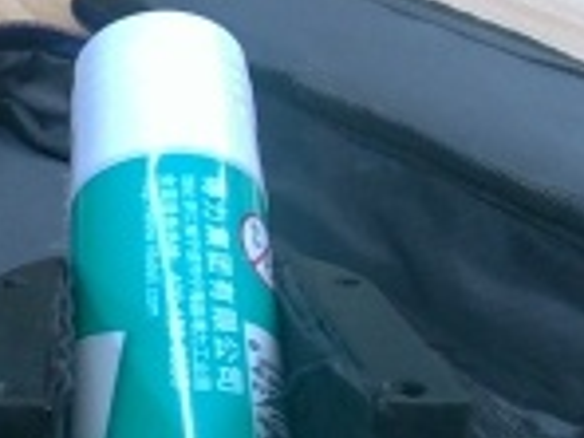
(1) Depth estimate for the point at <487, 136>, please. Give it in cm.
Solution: ~21.1 centimetres
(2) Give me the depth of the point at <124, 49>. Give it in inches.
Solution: ~5.0 inches
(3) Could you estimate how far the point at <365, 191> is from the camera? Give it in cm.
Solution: ~20.9 centimetres
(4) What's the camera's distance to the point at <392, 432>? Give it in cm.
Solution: ~7.4 centimetres
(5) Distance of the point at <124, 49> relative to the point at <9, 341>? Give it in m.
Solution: ~0.060 metres
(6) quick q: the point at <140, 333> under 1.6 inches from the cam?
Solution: no
